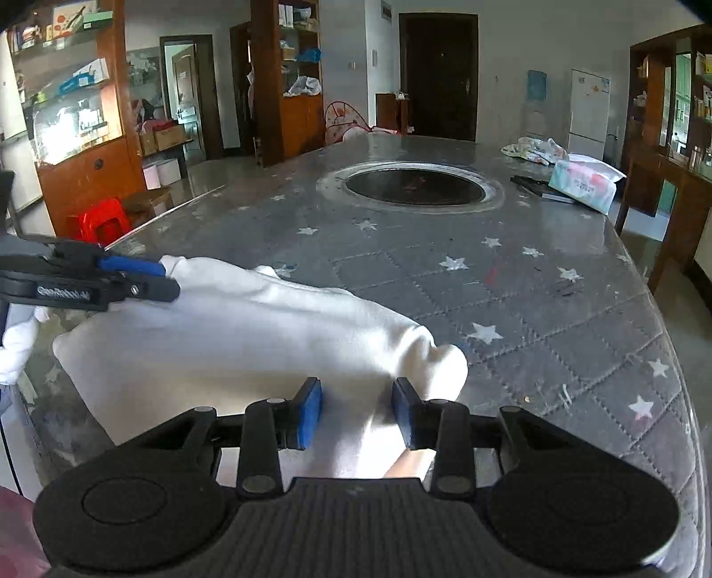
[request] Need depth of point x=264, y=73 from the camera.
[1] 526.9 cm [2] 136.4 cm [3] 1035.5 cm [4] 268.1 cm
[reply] 4
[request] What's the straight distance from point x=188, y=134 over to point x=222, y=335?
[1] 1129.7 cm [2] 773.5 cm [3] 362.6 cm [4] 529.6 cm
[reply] 4
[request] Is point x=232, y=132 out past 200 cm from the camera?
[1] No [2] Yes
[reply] 2
